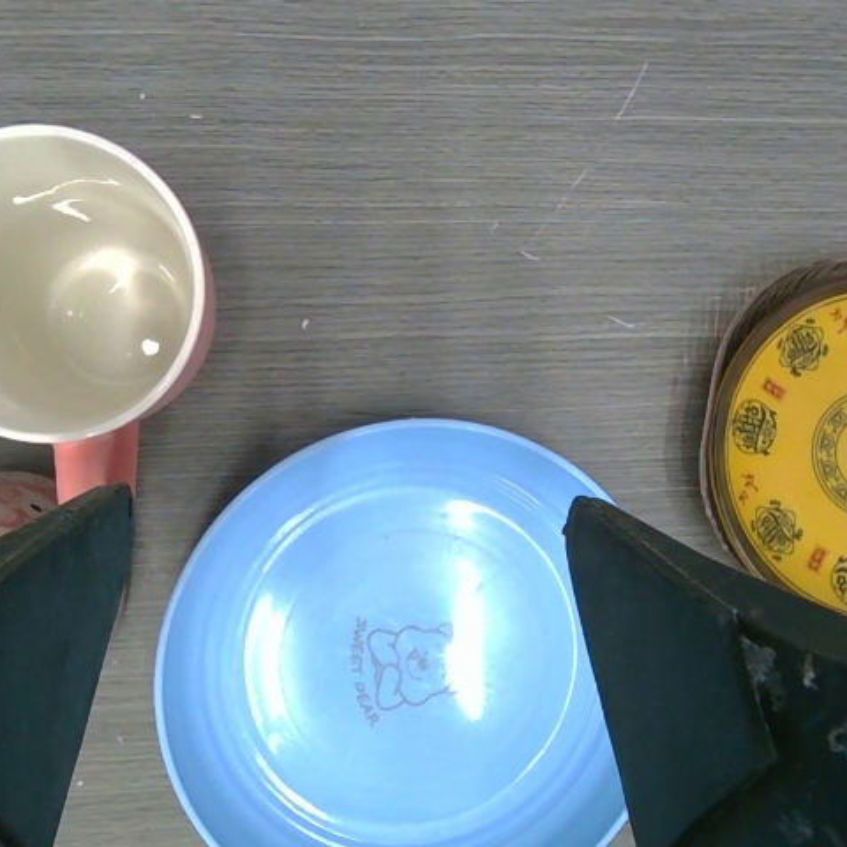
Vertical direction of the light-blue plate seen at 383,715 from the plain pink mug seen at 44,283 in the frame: down
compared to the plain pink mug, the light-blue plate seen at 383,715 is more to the right in this shot.
